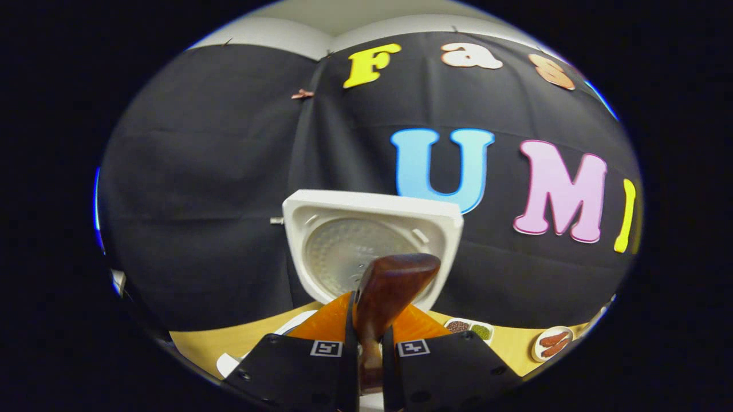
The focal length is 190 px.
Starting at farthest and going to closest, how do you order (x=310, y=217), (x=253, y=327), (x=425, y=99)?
1. (x=425, y=99)
2. (x=253, y=327)
3. (x=310, y=217)

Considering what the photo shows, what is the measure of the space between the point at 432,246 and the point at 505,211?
1.255ft

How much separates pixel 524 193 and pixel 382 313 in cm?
53.5

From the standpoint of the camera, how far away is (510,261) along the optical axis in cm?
40.3

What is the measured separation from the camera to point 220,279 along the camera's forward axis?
25.72 inches

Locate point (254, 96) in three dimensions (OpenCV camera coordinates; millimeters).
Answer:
(-578, -660, 614)

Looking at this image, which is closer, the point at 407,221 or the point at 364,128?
the point at 407,221

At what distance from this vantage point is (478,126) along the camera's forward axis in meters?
0.417

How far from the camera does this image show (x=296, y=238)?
23.5 cm

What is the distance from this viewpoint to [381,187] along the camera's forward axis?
25.81 inches

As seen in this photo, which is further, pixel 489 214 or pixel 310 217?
pixel 489 214

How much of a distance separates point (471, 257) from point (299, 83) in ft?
3.712

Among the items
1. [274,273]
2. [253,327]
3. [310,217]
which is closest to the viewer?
[310,217]

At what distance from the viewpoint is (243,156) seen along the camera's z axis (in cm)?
69.5

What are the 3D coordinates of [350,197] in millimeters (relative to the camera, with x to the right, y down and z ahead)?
(-21, -17, 211)

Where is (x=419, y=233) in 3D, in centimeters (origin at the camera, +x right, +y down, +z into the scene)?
(5.6, 2.8, 19.2)

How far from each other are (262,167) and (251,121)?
11.17 inches

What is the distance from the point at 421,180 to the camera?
54.7cm

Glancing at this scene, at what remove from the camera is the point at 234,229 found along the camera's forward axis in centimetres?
72.5

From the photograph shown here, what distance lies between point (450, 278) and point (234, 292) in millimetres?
1060

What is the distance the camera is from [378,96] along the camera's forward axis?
575 millimetres

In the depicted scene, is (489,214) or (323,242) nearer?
(323,242)

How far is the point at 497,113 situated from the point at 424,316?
61.0 centimetres
